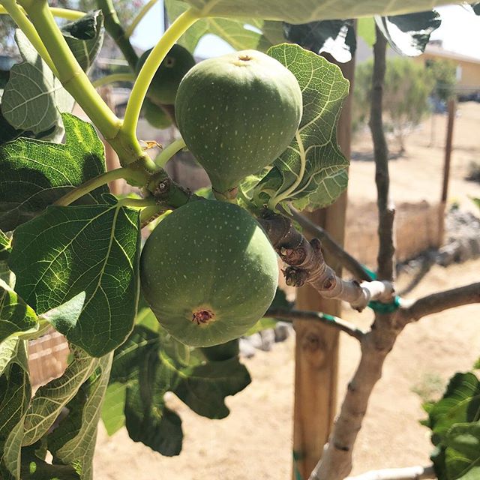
Q: Judging by the image, how wide do you think the wooden post at (x=317, y=334) is? Use m.
A: 0.09
Q: Compute the depth of the wooden post at (x=317, y=334) in camera coordinates. Use m.
A: 1.82
